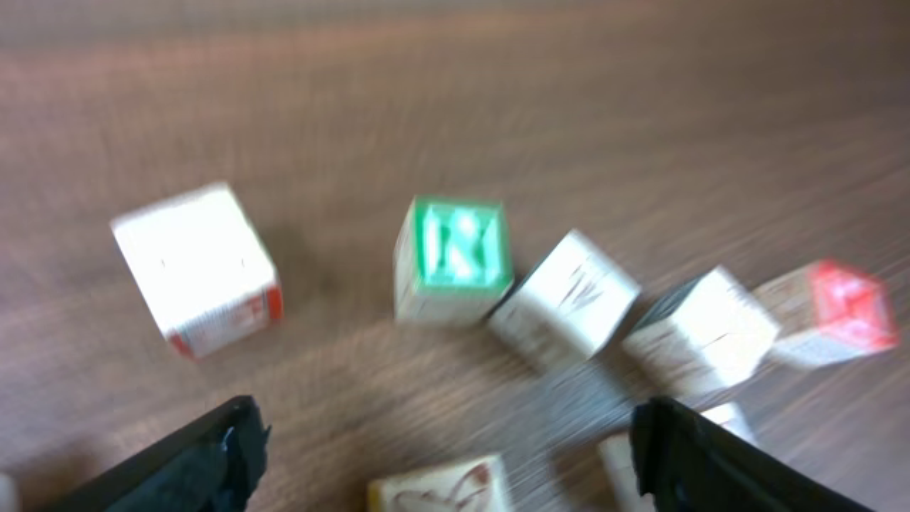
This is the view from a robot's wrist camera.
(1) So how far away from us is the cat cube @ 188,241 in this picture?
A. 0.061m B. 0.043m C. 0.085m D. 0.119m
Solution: D
